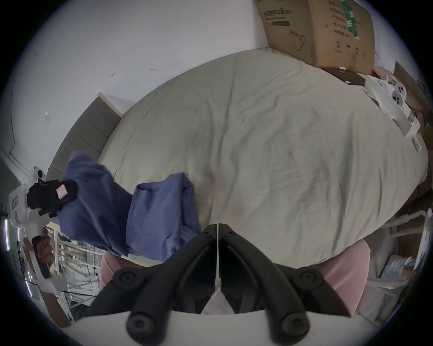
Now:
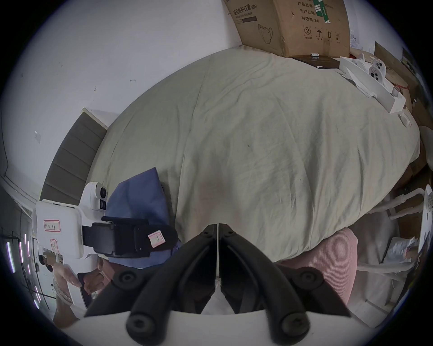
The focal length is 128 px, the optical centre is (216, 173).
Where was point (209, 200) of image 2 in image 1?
[250, 205]
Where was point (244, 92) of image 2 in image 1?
[280, 97]
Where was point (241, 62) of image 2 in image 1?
[272, 66]
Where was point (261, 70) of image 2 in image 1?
[294, 77]
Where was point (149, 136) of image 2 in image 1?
[175, 128]
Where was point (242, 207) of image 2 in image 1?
[284, 214]
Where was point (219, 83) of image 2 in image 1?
[252, 84]
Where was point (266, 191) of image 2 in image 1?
[306, 200]
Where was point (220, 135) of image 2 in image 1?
[260, 138]
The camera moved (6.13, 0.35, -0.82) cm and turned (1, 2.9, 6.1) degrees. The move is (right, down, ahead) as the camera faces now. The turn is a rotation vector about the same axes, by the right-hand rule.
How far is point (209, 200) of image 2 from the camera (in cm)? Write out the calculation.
Same point in image 1: (250, 205)
Lens distortion: small
Corrected for the turn = (250, 205) rotated by (-1, -2.9, -6.1) degrees = (247, 204)
Disparity in x = 247 - 209 = 38 px
Pixels from centre = 247 - 216 = 31 px
Depth = (focal length * move right - pixels from centre * move ahead) / disparity = (128 * 6.13 - 31 * (-0.82)) / 38 = (784.64 - (-25.42)) / 38 = 810.06 / 38 = 21.3 cm
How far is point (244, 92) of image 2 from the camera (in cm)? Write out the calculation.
Same point in image 1: (280, 97)
Lens distortion: too large to triangulate
Depth: about 30.2 cm
